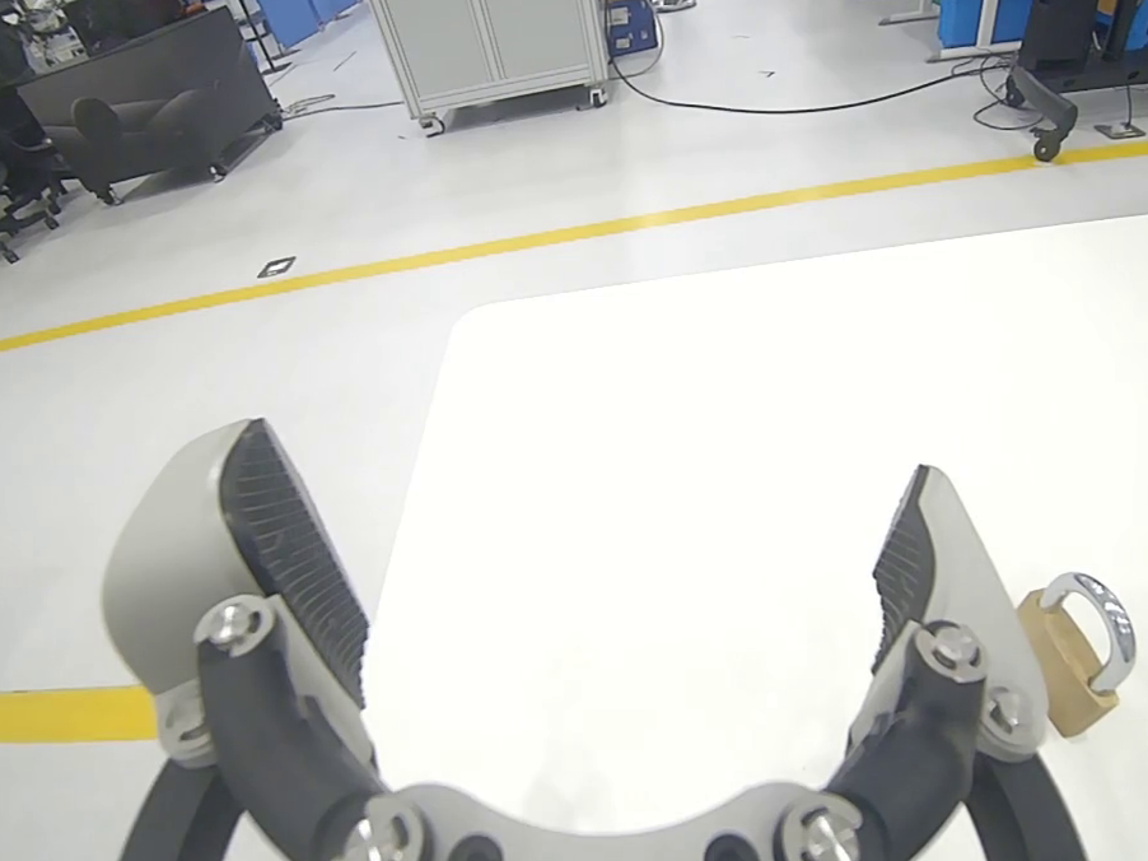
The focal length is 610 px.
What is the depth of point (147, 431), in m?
1.640
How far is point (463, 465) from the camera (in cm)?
36.2
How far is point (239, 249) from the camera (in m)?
2.361
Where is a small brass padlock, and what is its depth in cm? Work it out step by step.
Pixel: (1082, 684)
Opposite edges: (1061, 576), (1104, 713)
Apparent span = √((1104 − 1061)² + (713 − 576)²) = 144 px
True span ≈ 4.8 cm
Distance from the camera = focal length × true span ÷ apparent span = 610 × 4.8 ÷ 144 = 20.3 cm
